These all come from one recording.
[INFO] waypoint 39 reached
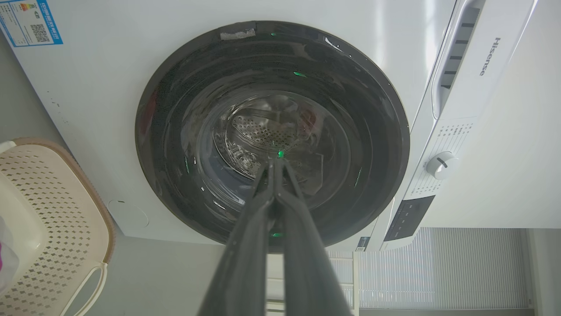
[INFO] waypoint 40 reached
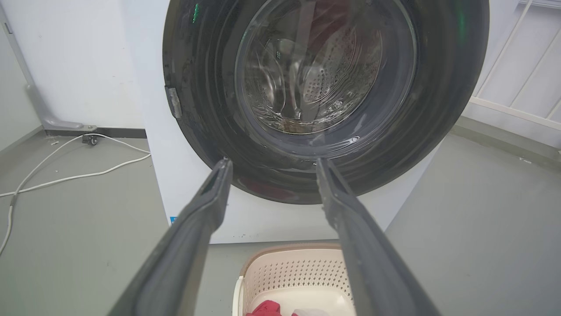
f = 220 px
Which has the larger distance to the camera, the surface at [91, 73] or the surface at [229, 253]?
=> The surface at [91, 73]
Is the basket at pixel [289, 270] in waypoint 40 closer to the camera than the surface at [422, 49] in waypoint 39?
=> No
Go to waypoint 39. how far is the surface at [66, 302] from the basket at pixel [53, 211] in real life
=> 172 mm
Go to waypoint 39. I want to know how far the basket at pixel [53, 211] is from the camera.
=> 401 mm
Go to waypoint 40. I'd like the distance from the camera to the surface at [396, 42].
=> 345 mm
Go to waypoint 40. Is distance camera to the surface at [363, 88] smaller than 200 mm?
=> No
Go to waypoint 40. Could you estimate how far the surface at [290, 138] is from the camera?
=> 451 mm
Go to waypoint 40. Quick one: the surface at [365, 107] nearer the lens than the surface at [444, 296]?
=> Yes
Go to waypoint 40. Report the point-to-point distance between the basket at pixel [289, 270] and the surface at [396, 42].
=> 513 mm
